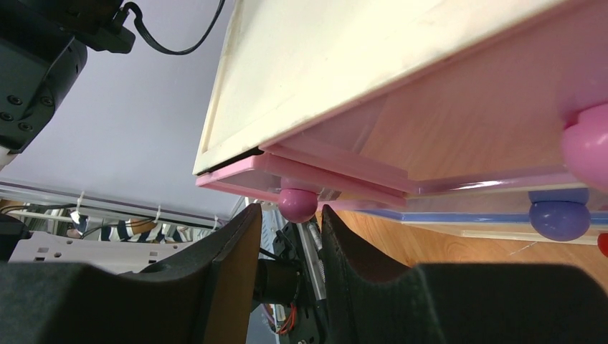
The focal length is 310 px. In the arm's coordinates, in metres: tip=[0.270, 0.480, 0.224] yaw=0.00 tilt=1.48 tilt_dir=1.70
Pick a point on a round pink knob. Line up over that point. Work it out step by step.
Round pink knob: at (298, 203)
Where the gripper would land: (288, 210)
Offset right in the image ~ 0.015 m
Offset up in the image ~ -0.003 m
Image right, in the arm's axes = (cos(yaw), sin(yaw)) = (cos(0.00), sin(0.00)) = (1.000, 0.000)
Image up, in the arm's axes = (-sin(yaw), cos(yaw)) = (0.000, 1.000)
Move = offset right * image right + offset up * image up = 0.015 * (1.000, 0.000) + (-0.003) * (0.000, 1.000) = (0.015, -0.003) m
New position = tip + move = (0.270, 0.480) + (0.015, -0.003) = (0.285, 0.477) m
Distance to move = sqrt(0.015**2 + (-0.003)**2) = 0.015 m
Lined up before moving (within 0.02 m)? 0.015 < 0.02, so yes
